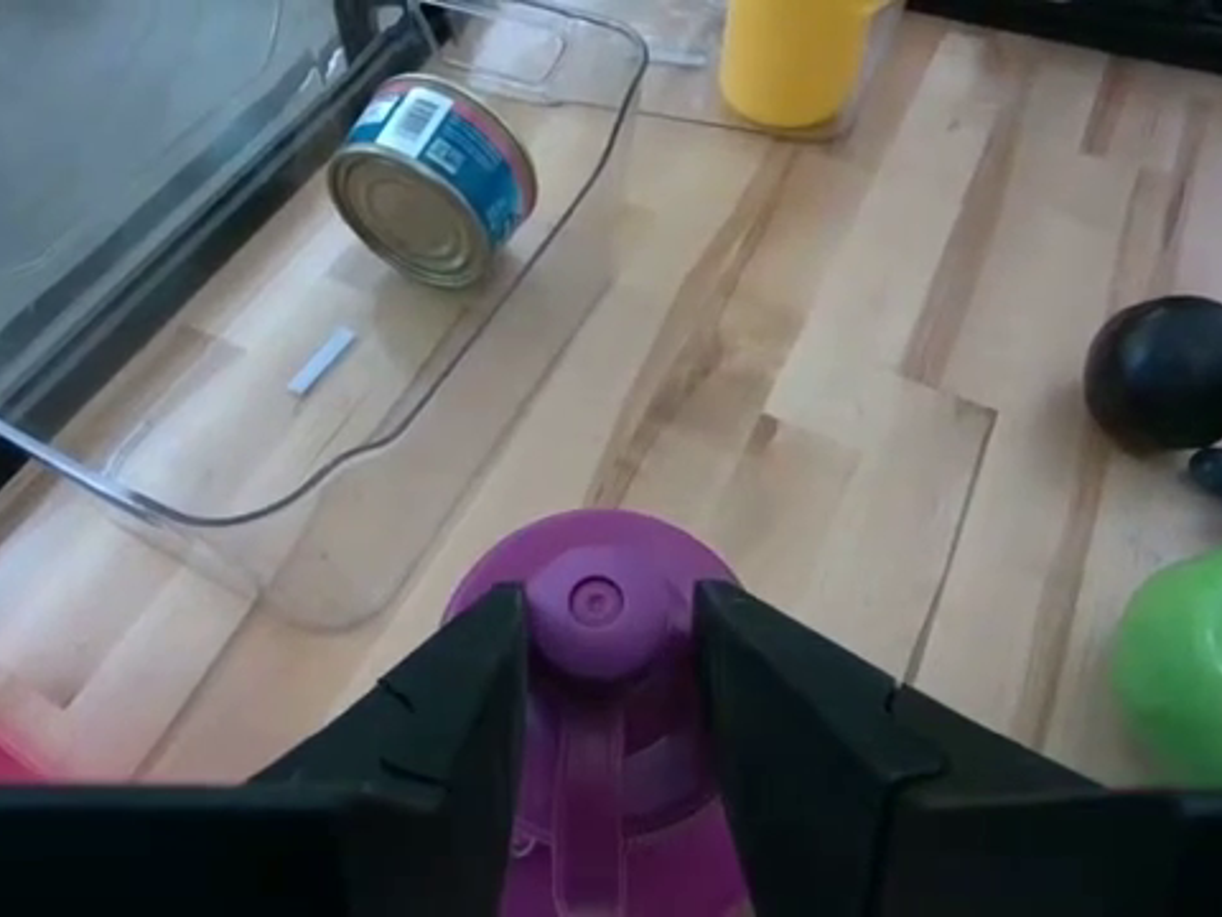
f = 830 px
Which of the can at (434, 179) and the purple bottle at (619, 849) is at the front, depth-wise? purple bottle
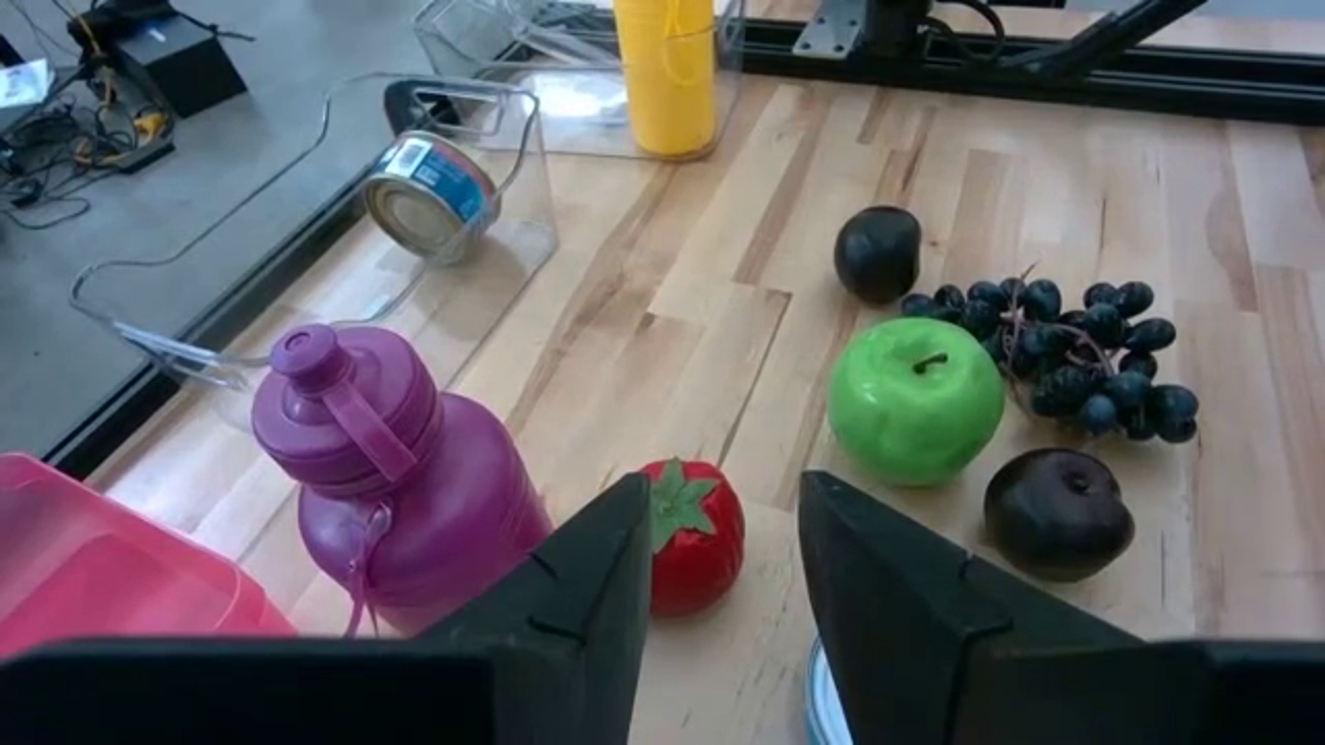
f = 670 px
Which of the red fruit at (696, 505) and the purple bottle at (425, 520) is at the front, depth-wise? purple bottle
